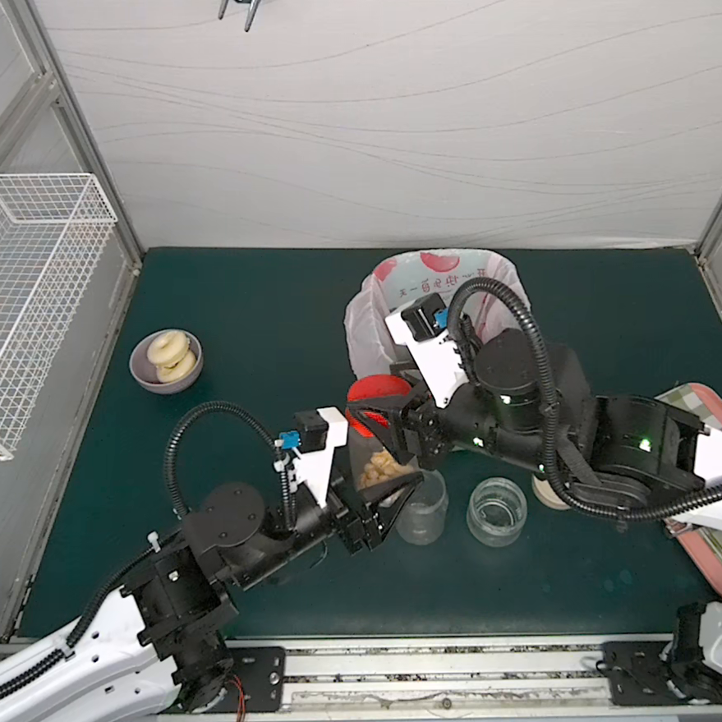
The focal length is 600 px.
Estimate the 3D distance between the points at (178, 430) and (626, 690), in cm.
64.3
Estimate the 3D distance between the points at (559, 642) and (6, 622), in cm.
75.8
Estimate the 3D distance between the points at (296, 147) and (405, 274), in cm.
37.0
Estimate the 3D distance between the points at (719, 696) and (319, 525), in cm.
47.5
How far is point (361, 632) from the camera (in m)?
0.798
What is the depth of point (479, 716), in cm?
72.9
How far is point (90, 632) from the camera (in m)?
0.509
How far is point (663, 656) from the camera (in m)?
0.755
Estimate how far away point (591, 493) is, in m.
0.440
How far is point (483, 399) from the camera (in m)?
0.429
